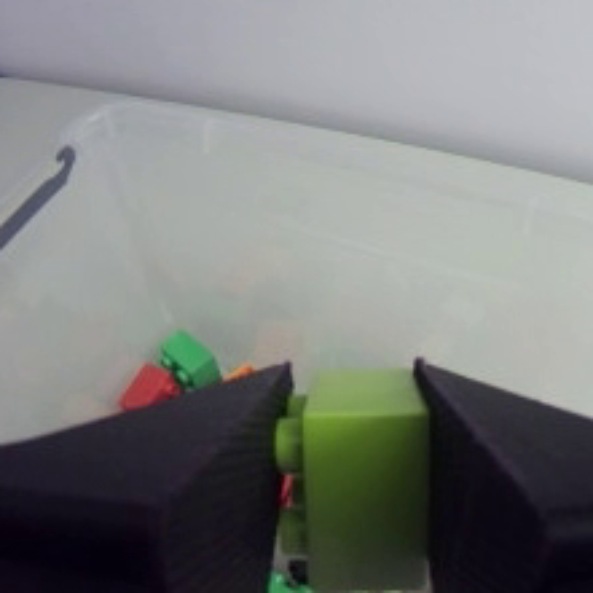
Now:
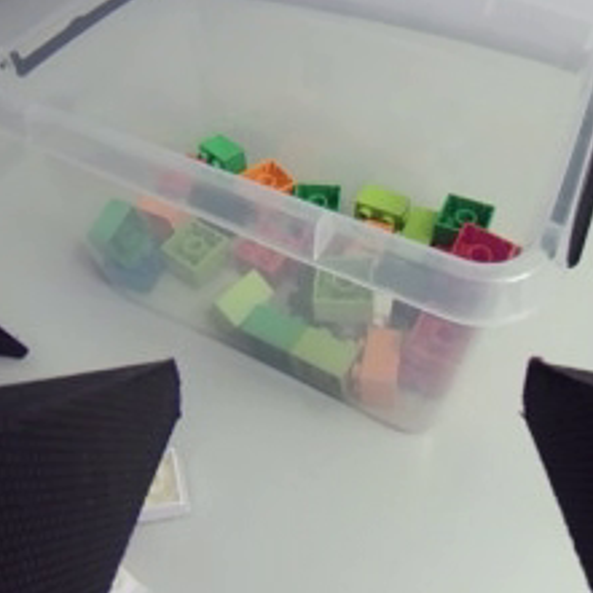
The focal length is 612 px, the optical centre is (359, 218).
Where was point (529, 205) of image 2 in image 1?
hidden
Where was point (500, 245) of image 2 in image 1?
hidden
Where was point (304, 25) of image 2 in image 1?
[274, 224]
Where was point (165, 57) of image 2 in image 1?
[101, 259]
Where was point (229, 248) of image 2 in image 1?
out of view
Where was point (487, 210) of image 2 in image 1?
hidden
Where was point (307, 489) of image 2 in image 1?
out of view
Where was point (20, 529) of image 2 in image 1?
on the gripper
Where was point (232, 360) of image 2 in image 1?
out of view
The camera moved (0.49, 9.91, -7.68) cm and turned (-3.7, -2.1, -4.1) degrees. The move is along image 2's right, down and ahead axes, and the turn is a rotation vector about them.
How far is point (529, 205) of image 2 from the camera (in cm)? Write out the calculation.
In image 1: hidden, so can't triangulate
Depth ≈ 36.0 cm
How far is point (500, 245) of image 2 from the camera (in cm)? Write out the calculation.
In image 1: hidden, so can't triangulate
Depth ≈ 34.1 cm
